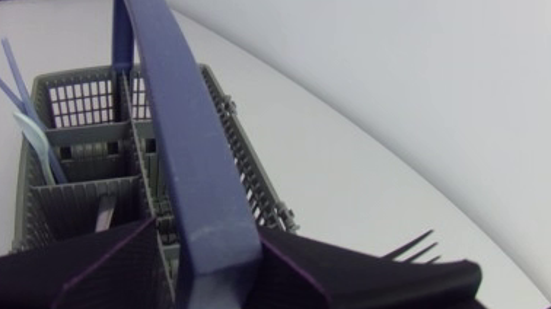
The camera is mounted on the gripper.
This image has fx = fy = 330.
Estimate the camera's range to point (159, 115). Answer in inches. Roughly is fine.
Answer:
3 in
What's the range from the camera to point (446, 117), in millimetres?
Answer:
421 mm
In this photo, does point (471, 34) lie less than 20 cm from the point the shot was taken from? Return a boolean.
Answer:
False
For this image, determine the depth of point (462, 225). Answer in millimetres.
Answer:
418 mm
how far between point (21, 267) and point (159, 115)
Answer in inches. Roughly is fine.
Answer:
2 in
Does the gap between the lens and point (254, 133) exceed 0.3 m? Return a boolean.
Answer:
True
